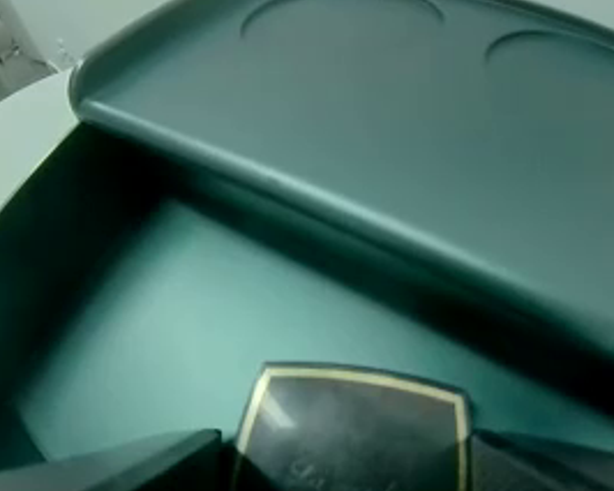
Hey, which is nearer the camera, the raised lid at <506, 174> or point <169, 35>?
the raised lid at <506, 174>
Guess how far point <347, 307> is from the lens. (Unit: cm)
roughly 12.6 cm
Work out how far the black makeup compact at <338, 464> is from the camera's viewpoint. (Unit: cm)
roughly 9.1 cm
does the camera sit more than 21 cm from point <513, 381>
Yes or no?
no
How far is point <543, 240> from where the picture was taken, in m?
roughly 0.064 m
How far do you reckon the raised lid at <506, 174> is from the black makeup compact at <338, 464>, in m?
roughly 0.093 m
